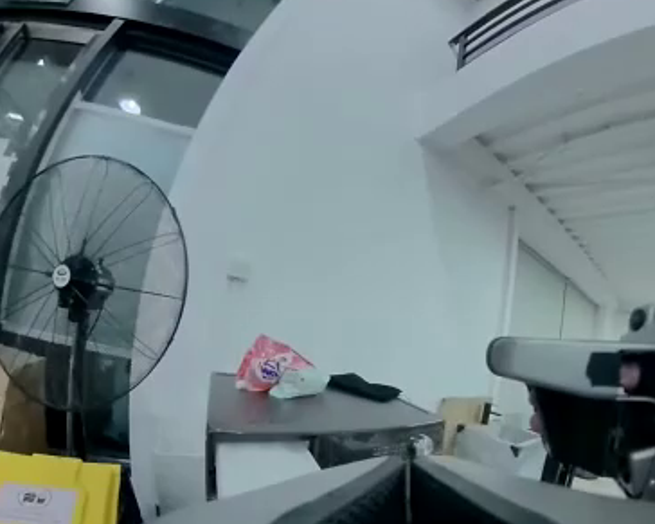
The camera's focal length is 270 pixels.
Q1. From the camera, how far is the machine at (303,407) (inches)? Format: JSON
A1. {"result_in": 25.2}

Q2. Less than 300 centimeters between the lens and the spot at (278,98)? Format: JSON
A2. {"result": true}

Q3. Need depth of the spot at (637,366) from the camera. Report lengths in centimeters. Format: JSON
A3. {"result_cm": 7.3}

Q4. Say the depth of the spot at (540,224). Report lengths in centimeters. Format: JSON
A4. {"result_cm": 232.3}

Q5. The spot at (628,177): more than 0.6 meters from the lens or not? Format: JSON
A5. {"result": true}

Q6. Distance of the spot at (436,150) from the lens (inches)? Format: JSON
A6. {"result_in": 72.6}

